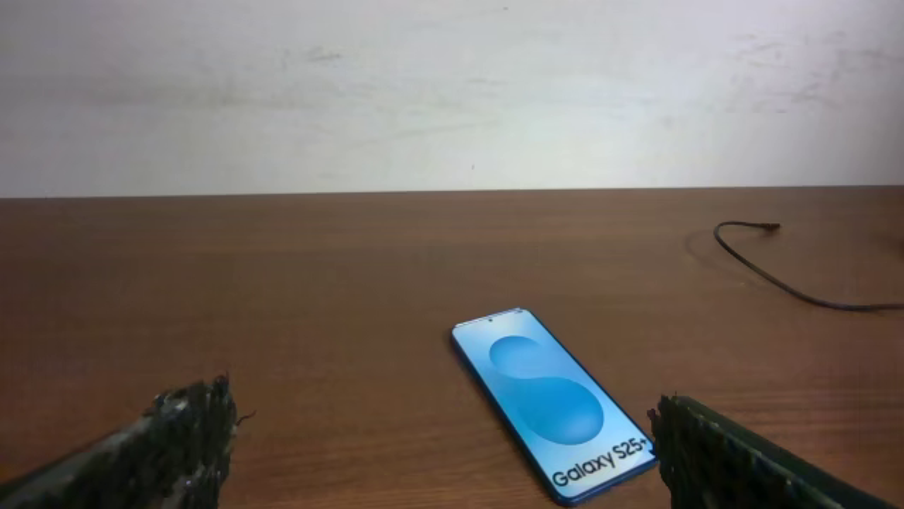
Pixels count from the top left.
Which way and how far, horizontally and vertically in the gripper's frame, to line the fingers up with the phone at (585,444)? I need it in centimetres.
8.2cm to the right, 15.5cm down.

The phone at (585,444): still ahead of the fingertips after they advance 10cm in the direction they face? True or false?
True.

